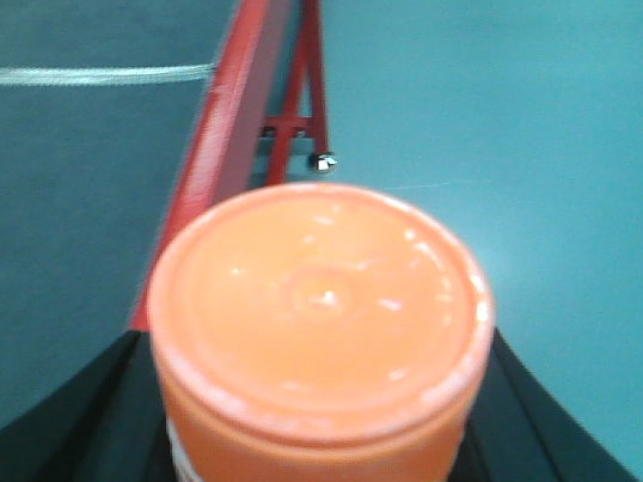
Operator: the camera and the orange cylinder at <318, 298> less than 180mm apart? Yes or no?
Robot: Yes.
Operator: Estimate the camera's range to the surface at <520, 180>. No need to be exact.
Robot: 1472mm.
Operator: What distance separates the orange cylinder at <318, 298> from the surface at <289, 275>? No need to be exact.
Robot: 6mm.
